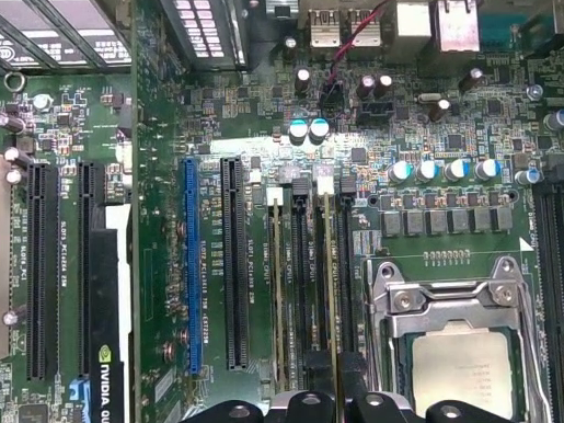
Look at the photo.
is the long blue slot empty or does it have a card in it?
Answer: the blue slot is empty.
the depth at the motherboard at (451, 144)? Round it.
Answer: ~8 inches
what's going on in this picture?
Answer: it's a view down onto a green computer motherboard full of slots and chips, with a black gripper reaching in from the bottom edge.
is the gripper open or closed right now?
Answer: it looks closed, or very nearly so.
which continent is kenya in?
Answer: kenya is in africa.
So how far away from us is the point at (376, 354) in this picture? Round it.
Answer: ~7 inches
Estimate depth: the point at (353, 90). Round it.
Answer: ~8 inches
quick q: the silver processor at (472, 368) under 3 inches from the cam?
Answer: Nope
